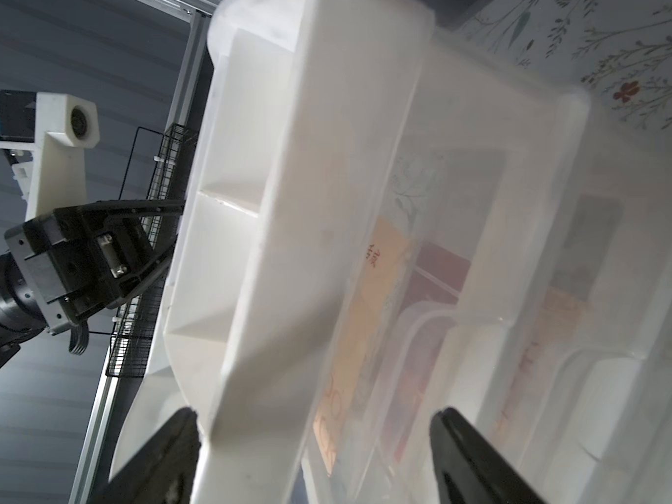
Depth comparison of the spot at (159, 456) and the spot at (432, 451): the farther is the spot at (432, 451).
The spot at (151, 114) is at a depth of 584 mm.
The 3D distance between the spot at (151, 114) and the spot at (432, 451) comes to 674 mm.
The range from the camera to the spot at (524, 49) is 332 mm.
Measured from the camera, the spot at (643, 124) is 222 mm away.
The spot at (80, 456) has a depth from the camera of 589 mm.
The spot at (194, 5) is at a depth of 574 mm.
